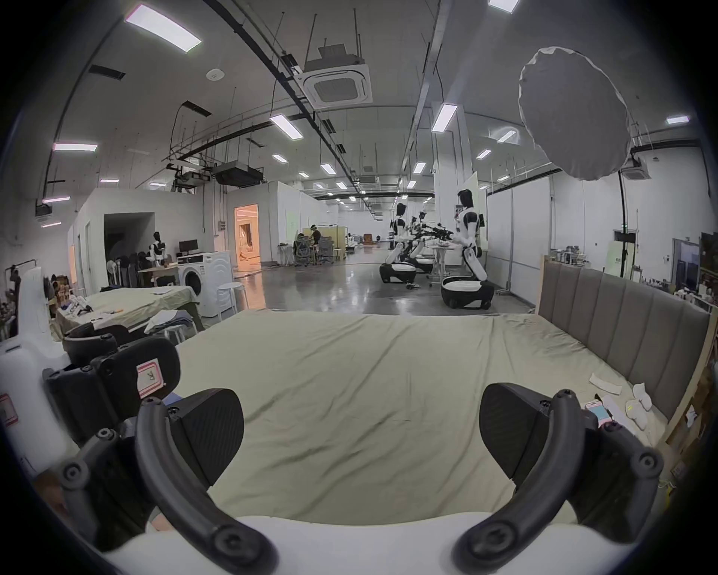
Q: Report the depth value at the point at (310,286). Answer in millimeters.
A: About 4392 mm
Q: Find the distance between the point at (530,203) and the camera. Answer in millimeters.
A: About 2275 mm
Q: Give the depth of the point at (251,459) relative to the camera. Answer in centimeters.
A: About 32.1 cm
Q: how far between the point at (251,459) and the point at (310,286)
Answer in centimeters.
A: About 416.6 cm
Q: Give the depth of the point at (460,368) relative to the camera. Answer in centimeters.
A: About 66.2 cm
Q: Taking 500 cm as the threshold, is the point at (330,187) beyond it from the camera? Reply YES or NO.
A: YES
